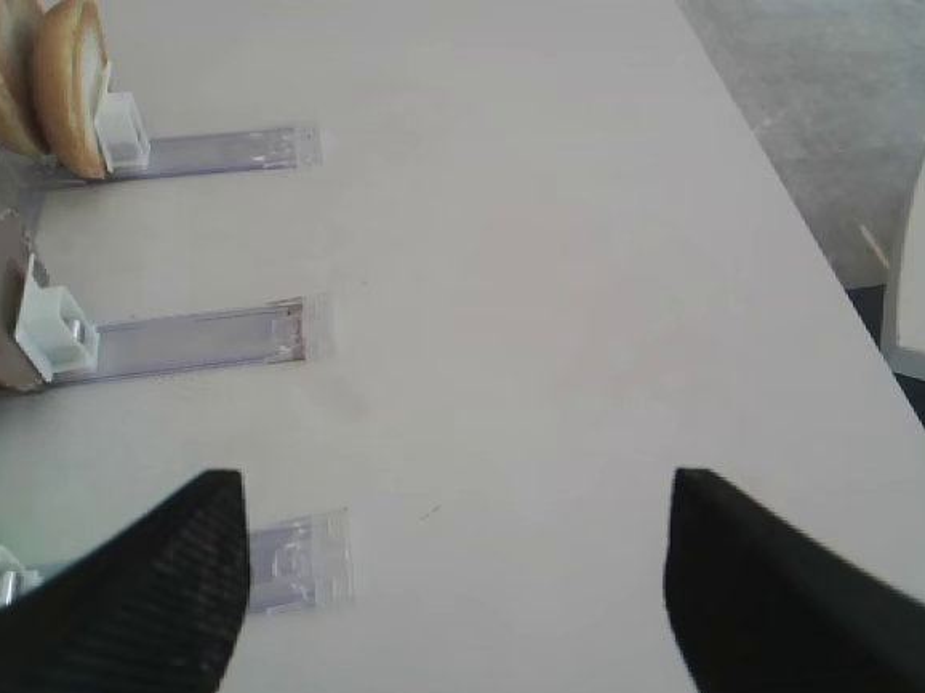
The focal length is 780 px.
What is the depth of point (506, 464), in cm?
30.9
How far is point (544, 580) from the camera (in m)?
0.283
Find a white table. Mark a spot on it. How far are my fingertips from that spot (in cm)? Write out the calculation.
Where the fingertips would meet: at (456, 520), depth ≈ 12.2 cm
White table: at (552, 242), depth ≈ 38.3 cm
Forward = object depth − fingertip depth = 38.3 − 12.2 = 26.1 cm
Right of the fingertips ≈ 4.7 cm
Down from the fingertips ≈ -8.3 cm
Straight-line distance = √(forward² + right² + down²) = √(26.1² + 4.7² + (-8.3)²) = 27.8 cm
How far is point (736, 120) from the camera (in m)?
0.441
